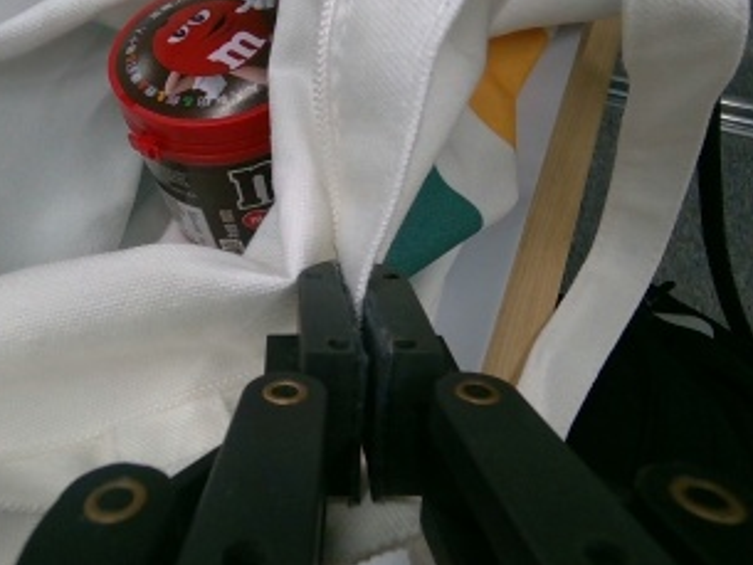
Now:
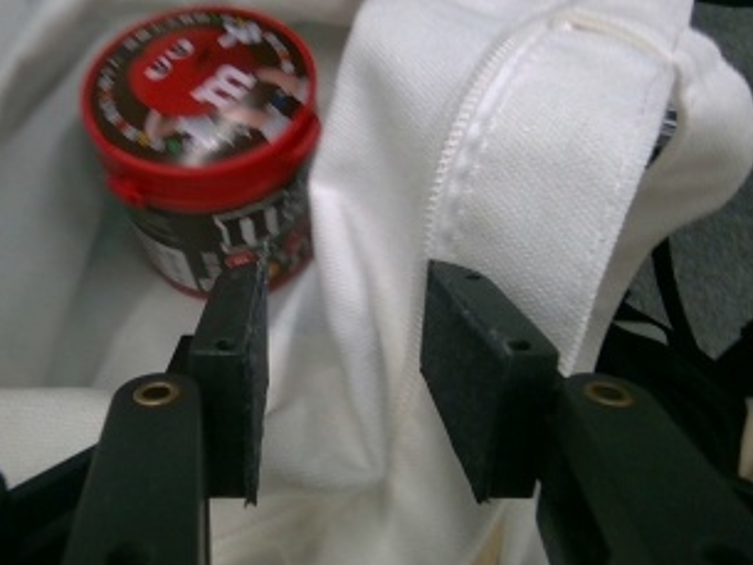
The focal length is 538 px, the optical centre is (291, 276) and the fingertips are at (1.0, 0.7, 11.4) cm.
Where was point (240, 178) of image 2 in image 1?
[249, 133]
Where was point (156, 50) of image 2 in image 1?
[179, 20]
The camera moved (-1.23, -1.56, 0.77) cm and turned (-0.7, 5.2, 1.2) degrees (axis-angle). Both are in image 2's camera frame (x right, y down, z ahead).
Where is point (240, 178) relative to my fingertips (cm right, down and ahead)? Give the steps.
In image 1: (249, 133)
Lens distortion: small
With the camera's turn undone = (249, 133) rotated by (0.7, -5.2, -1.2) degrees = (196, 126)
Disparity in y = 126 - 178 = -52 px
Pixels from centre = 126 - 276 = -150 px
Depth = (focal length * move down - pixels from centre * move ahead) / disparity = (538 * (-1.56) - (-150) * 0.77) / (-52) = (-839.28 - (-115.5)) / (-52) = -723.78 / (-52) = 13.9 cm
Right of the camera = (x - centre x) * depth / focal length = (240 - 291) * 13.9 / 538 = -1.3 cm
Down from the camera = (y - centre y) * depth / focal length = (178 - 276) * 13.9 / 538 = -2.5 cm
Offset = (right, down, depth) - fingertips = (-1.3, -2.5, 13.9) - (1.0, 0.7, 11.4) = (-2.3, -3.2, 2.5) cm
Between the fingers? no
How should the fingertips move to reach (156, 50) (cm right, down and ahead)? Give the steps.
In image 1: (179, 20)
Lens distortion: small
With the camera's turn undone = (179, 20) rotated by (0.7, -5.2, -1.2) degrees = (120, 9)
Disparity in y = 9 - 50 = -41 px
Pixels from centre = 9 - 276 = -267 px
Depth = (focal length * move down - pixels from centre * move ahead) / disparity = (538 * (-1.56) - (-267) * 0.77) / (-41) = (-839.28 - (-205.59)) / (-41) = -633.69 / (-41) = 15.5 cm
Right of the camera = (x - centre x) * depth / focal length = (156 - 291) * 15.5 / 538 = -3.9 cm
Down from the camera = (y - centre y) * depth / focal length = (50 - 276) * 15.5 / 538 = -6.5 cm
Offset = (right, down, depth) - fingertips = (-3.9, -6.5, 15.5) - (1.0, 0.7, 11.4) = (-4.9, -7.2, 4.1) cm
Between the fingers? no
